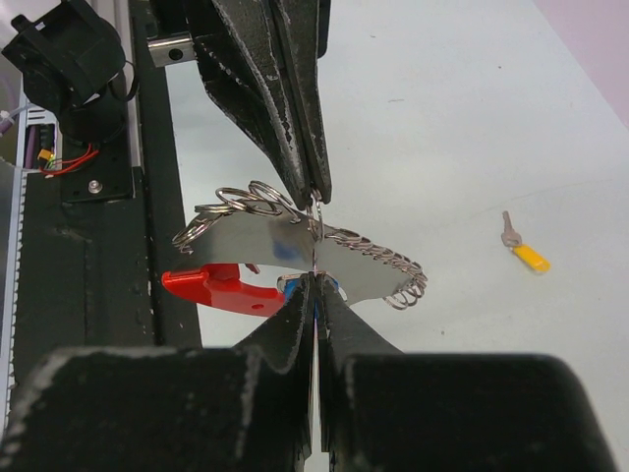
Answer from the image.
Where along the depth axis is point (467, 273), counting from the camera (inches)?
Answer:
Maybe 17.6 inches.
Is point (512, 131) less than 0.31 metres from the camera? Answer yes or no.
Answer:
no
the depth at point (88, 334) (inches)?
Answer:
13.9 inches from the camera.
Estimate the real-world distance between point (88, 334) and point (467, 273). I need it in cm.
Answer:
40.0 centimetres or so.
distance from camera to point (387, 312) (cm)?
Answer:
The camera is 41.1 centimetres from point (387, 312).
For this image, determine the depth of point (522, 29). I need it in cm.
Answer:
About 68.2 centimetres from the camera.
